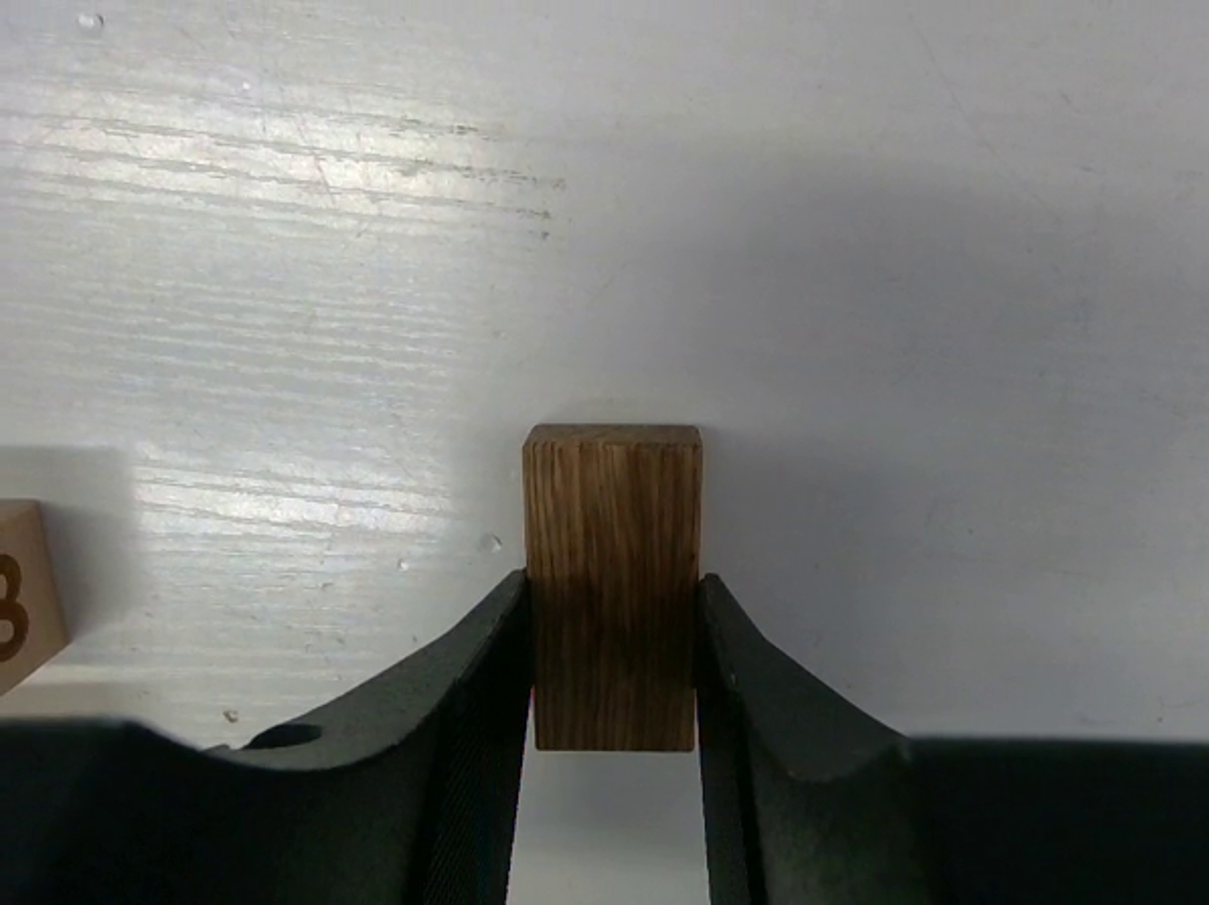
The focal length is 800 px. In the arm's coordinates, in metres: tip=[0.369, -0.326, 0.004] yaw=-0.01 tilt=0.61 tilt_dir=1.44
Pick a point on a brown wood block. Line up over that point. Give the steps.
Brown wood block: at (612, 578)
Where the gripper would land: (613, 585)
Offset right in the picture ≈ 0.000 m
Offset up in the picture ≈ 0.007 m
Picture right, in the arm's axes = (cos(yaw), sin(yaw)) = (cos(-0.01), sin(-0.01)) = (1.000, -0.010)
Picture up, in the arm's axes = (-sin(yaw), cos(yaw)) = (0.010, 1.000)
Move = offset right * picture right + offset up * picture up = 0.000 * (1.000, -0.010) + 0.007 * (0.010, 1.000) = (0.000, 0.007) m
Goal = tip + move = (0.369, -0.326) + (0.000, 0.007) = (0.369, -0.319) m
Length of the move = sqrt(0.000^2 + 0.007^2) = 0.007 m
Lined up to begin with (within 0.02 m)? 0.007 < 0.02, so yes
